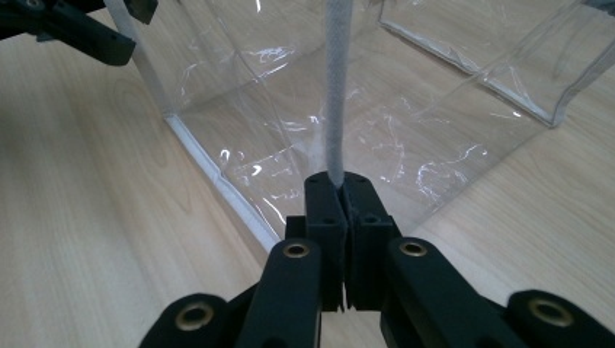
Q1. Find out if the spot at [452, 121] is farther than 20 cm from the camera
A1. Yes

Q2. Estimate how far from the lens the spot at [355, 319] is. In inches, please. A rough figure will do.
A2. 7

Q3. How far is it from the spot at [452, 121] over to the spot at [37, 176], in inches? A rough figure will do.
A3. 13

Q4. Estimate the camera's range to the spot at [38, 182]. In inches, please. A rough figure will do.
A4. 9

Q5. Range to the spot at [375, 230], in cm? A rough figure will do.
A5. 8

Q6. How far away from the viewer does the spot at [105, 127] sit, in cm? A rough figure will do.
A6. 26

